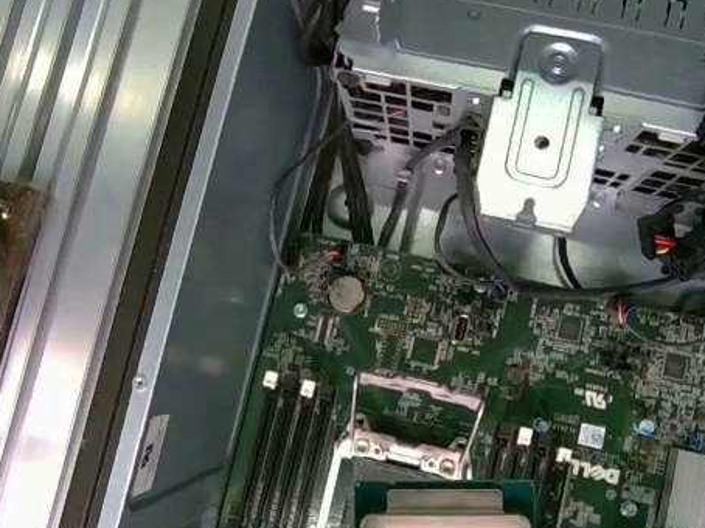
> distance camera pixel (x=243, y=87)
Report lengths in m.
Maybe 0.225 m.
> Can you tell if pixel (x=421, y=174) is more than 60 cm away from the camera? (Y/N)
N
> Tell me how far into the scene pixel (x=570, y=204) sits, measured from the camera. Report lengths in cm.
I'd estimate 25.7 cm.
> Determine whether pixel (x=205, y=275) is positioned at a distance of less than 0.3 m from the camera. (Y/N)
Y
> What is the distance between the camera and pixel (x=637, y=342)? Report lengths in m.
Depth: 0.321 m.
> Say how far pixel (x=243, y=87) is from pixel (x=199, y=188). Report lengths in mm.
approx 45 mm
